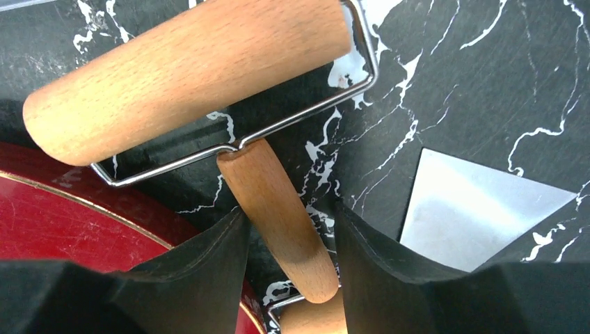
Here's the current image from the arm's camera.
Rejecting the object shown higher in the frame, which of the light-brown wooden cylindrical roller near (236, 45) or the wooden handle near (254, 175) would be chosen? The wooden handle.
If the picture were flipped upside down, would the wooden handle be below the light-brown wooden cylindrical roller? No.
